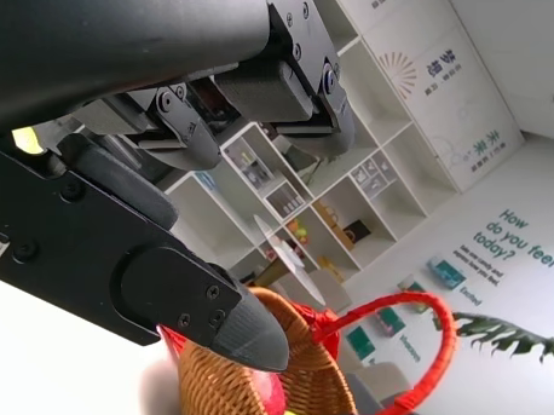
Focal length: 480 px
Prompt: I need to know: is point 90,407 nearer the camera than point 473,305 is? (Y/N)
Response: Y.

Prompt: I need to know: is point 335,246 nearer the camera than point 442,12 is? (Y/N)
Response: N.

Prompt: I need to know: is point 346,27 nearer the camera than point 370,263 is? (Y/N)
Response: Y.

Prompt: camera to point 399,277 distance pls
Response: About 3.92 m.

